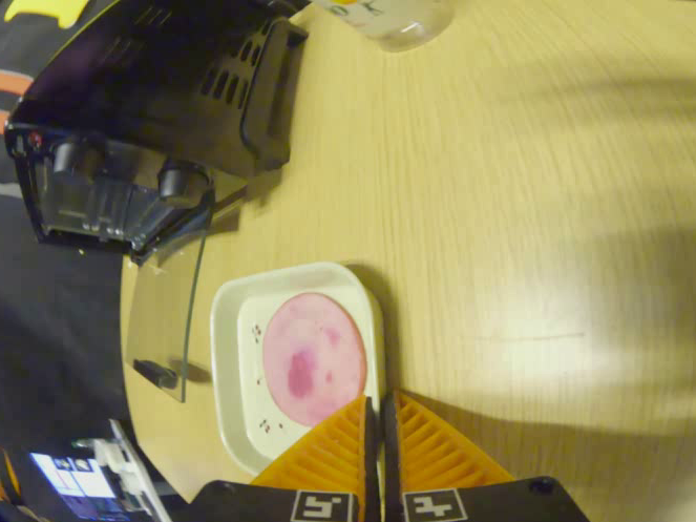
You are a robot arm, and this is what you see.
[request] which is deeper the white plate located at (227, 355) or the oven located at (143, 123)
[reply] The white plate.
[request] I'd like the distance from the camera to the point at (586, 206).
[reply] 9.6 centimetres.
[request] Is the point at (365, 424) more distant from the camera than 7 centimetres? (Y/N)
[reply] Y.
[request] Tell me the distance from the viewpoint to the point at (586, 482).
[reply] 7.3 centimetres.
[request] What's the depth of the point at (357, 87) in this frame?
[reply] 19.1 centimetres.
